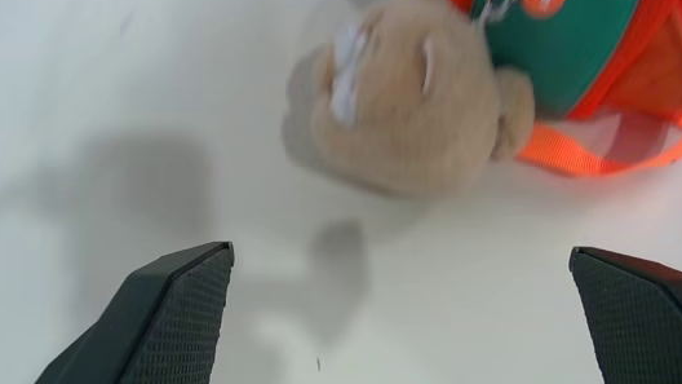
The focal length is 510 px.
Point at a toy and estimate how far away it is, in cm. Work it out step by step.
Position in the image: (399, 100)
Opposite edges: (354, 24), (474, 180)
Span in pixels = √((474 - 354)² + (180 - 24)²) = 197 px
Physical span ≈ 6.7 cm
Distance from the camera = focal length · physical span / span in pixels = 510 · 6.7 / 197 = 17.3 cm
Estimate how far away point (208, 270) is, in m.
0.090
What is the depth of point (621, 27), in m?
0.155
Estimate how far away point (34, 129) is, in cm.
20.0
